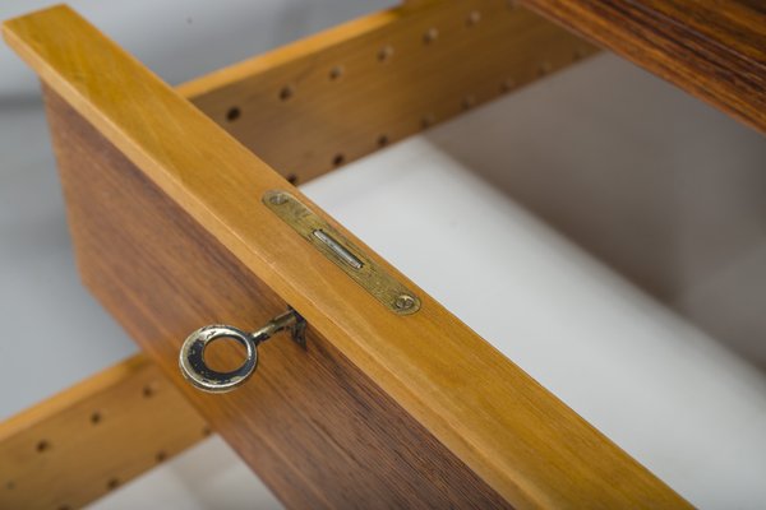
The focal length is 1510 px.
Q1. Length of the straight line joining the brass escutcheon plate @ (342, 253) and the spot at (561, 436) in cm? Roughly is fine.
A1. 9 cm.

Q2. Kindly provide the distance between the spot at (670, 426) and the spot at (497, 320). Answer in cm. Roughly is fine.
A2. 8 cm.

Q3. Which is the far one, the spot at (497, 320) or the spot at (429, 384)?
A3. The spot at (497, 320).

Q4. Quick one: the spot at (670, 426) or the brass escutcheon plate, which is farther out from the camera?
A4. The spot at (670, 426).

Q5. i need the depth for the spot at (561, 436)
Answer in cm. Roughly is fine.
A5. 43 cm.

